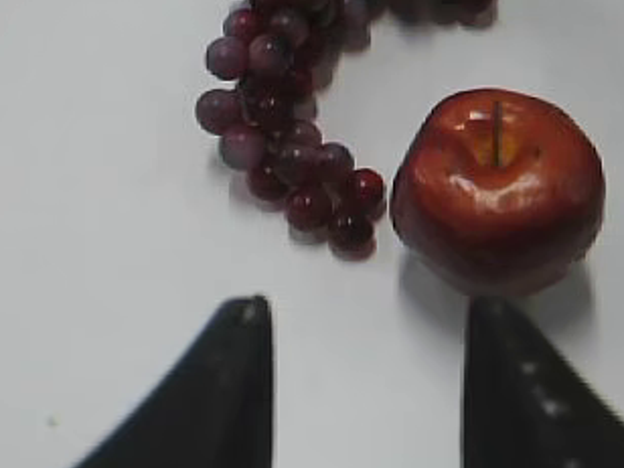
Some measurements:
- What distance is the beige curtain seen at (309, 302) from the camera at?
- Not found
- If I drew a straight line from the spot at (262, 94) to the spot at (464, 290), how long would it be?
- About 12 centimetres
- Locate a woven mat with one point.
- Not in view
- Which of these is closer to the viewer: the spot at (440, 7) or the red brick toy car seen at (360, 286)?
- Not visible
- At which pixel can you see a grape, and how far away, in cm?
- (335, 21), 46 centimetres
